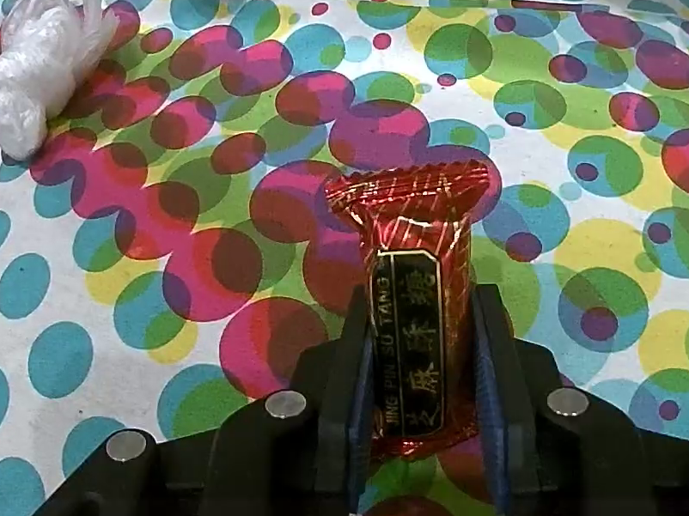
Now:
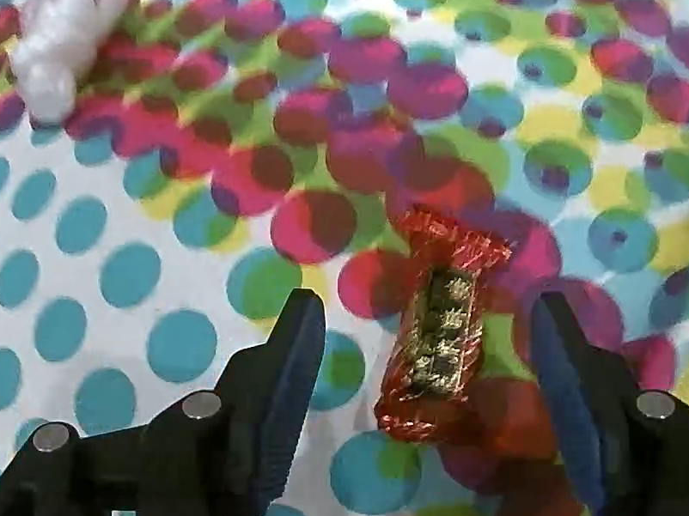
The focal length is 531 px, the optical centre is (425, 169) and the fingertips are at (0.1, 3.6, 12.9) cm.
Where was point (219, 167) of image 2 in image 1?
[176, 251]
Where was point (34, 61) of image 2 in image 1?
[0, 86]
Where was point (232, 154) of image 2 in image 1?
[194, 236]
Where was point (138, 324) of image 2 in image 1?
[58, 422]
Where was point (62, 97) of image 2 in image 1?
[25, 132]
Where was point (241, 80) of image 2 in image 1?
[224, 142]
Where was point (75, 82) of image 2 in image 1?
[44, 116]
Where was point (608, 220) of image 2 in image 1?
[659, 386]
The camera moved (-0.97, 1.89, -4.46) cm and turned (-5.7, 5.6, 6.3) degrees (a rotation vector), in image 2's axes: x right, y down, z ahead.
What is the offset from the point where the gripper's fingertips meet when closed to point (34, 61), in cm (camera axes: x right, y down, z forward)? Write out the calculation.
Match in image 1: (0, 86)
Lens distortion: too large to triangulate
Estimated depth ≈ 17.3 cm
Right of the camera ≈ -16.2 cm
Down from the camera ≈ -4.5 cm
From the fingertips = (right, down, depth) − fingertips = (-16.2, -4.5, 17.3) − (0.1, 3.6, 12.9) = (-16.3, -8.1, 4.4) cm
Would the fingertips close on that exact spot? no
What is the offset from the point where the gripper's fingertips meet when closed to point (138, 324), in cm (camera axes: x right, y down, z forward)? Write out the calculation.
Match in image 1: (58, 422)
Lens distortion: too large to triangulate
Estimated depth ≈ 14.8 cm
Right of the camera ≈ -9.3 cm
Down from the camera ≈ 5.0 cm
From the fingertips = (right, down, depth) − fingertips = (-9.3, 5.0, 14.8) − (0.1, 3.6, 12.9) = (-9.4, 1.4, 1.9) cm
Would the fingertips close on that exact spot? no
